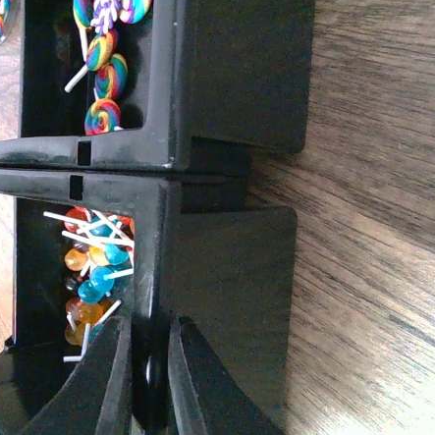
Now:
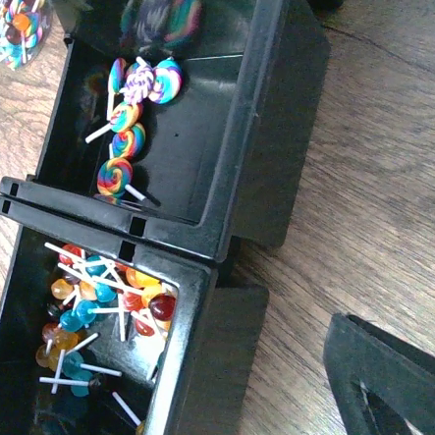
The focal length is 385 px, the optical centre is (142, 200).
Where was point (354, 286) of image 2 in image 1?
[411, 178]
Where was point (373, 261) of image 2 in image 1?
[434, 137]
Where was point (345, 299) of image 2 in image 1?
[400, 199]
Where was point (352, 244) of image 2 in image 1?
[398, 121]
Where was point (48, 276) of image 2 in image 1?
[60, 249]
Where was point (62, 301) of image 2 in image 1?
[79, 273]
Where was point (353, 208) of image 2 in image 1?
[392, 73]
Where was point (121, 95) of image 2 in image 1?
[93, 28]
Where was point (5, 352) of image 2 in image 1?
[30, 335]
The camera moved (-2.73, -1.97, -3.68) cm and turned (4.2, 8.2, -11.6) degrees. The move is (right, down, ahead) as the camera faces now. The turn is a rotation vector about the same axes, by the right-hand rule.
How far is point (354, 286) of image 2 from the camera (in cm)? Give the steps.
Same point in image 1: (411, 178)
Lens distortion: small
Corrected for the turn = (411, 178) rotated by (-4.2, -8.2, 11.6) degrees = (333, 252)
Shift in y = 252 - 286 = -34 px
Pixels from centre = 252 - 200 = 52 px
Depth = (focal length · move down - pixels from centre · move ahead) / shift = (385 · (-1.97) - 52 · (-3.68)) / (-34) = (-758.45 - (-191.36)) / (-34) = -567.09 / (-34) = 16.7 cm
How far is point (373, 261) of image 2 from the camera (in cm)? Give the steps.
Same point in image 1: (434, 137)
Lens distortion: too large to triangulate
Depth by eye ≈ 15.9 cm
